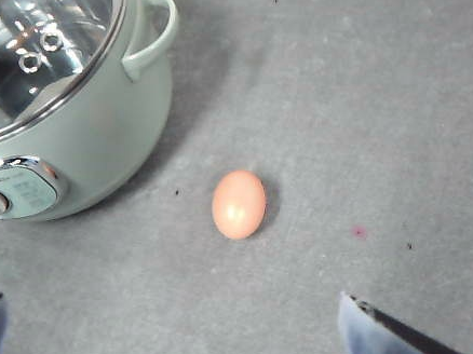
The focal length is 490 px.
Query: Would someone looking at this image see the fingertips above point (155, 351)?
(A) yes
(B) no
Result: (A) yes
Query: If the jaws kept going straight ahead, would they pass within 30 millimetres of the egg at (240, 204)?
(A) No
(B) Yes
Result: (A) No
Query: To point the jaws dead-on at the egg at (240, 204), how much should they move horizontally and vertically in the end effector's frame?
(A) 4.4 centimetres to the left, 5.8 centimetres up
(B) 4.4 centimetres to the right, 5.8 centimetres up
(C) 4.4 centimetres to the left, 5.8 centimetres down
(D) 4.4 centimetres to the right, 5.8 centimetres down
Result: (D) 4.4 centimetres to the right, 5.8 centimetres down
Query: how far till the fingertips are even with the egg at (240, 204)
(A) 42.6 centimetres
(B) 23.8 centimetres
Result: (B) 23.8 centimetres
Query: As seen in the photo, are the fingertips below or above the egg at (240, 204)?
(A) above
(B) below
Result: (B) below
